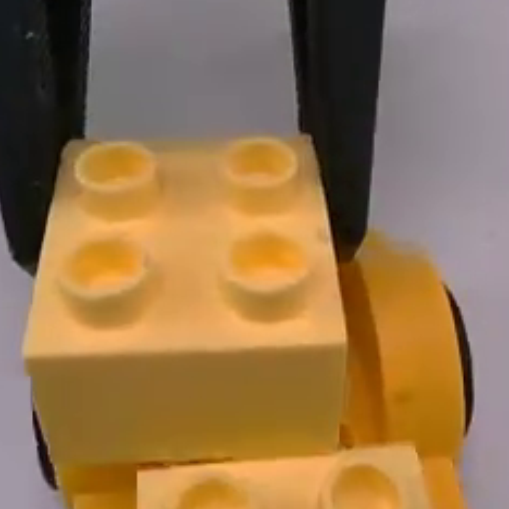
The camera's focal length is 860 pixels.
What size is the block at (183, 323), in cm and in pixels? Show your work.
True size ≈ 3.8 cm
Edge pixels: (179, 142), (187, 459)
Size in pixels = √((187 - 179)² + (459 - 142)²) = 317 px
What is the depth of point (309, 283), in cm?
9.0
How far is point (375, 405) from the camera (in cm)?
11.5
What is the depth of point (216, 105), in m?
0.191
